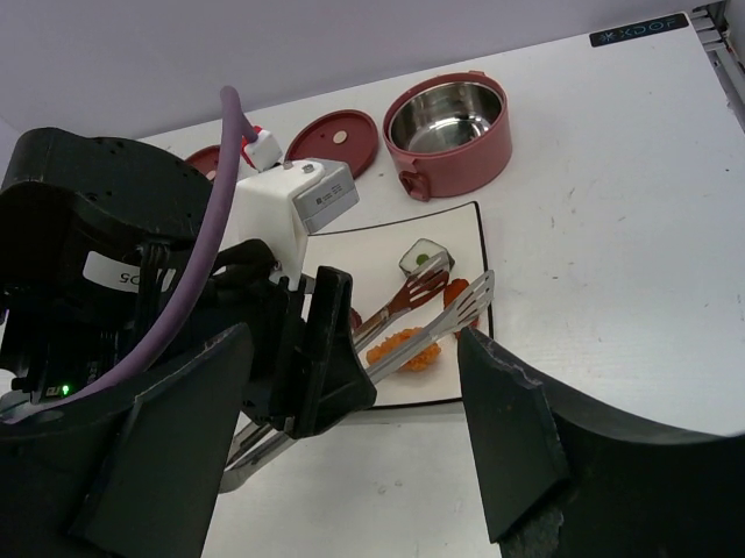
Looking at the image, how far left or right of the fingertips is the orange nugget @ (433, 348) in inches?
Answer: right 2.3
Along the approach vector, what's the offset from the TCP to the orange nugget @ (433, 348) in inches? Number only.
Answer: 5.0
